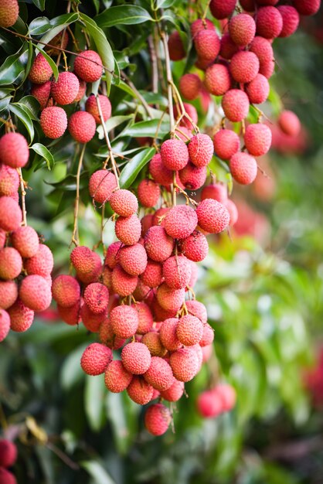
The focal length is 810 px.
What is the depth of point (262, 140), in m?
0.95
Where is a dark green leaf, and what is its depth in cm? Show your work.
Location: (123, 16)
Edge pixels: (96, 18), (149, 14)
Apparent span = sqrt((149 - 96)^2 + (18 - 14)^2) = 53 px
Physical span: about 6.3 cm
Distance from the camera = focal length * physical span / apparent span = 810 * 6.3 / 53 = 96.3 cm
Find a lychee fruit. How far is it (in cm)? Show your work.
Location: (35, 292)
Edge pixels: (28, 275), (43, 310)
Apparent span = sqrt((43 - 28)^2 + (310 - 275)^2) = 38 px
Physical span: about 3.7 cm
Distance from the camera = focal length * physical span / apparent span = 810 * 3.7 / 38 = 78.9 cm
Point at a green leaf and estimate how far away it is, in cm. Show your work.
Location: (100, 47)
Edge pixels: (83, 13), (109, 93)
Apparent span = sqrt((109 - 83)^2 + (93 - 13)^2) = 84 px
Physical span: about 9.2 cm
Distance from the camera = focal length * physical span / apparent span = 810 * 9.2 / 84 = 88.7 cm
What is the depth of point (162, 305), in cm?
85.8
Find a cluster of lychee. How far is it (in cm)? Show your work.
Location: (69, 95)
Edge pixels: (58, 35), (79, 142)
Apparent span = sqrt((79 - 58)^2 + (142 - 35)^2) = 109 px
Physical span: about 11.9 cm
Distance from the camera = focal length * physical span / apparent span = 810 * 11.9 / 109 = 88.4 cm
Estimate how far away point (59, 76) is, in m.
0.85
